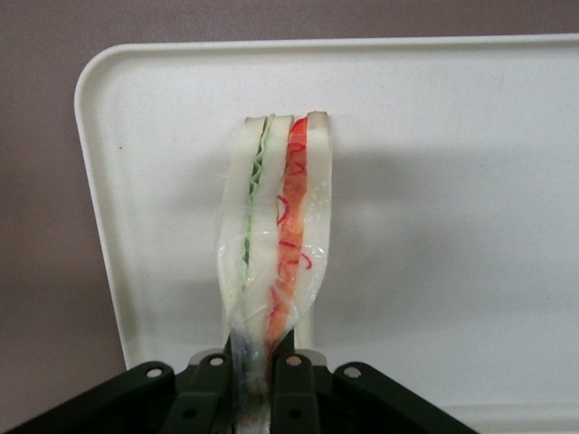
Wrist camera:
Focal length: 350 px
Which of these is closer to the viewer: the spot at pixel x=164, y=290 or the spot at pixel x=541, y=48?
It's the spot at pixel x=541, y=48.
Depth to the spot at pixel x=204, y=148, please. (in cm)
Depth: 20.1 cm.
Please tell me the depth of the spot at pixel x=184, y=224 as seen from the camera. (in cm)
Maybe 21.5 cm.
